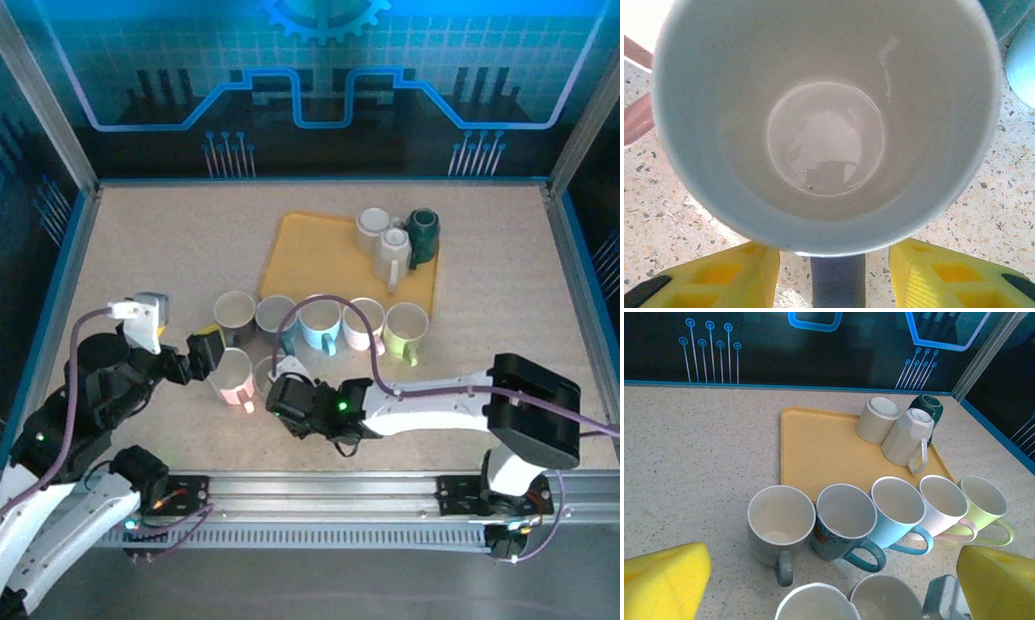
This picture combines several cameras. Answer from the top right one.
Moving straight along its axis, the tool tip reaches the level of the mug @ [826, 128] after 0.071 m.
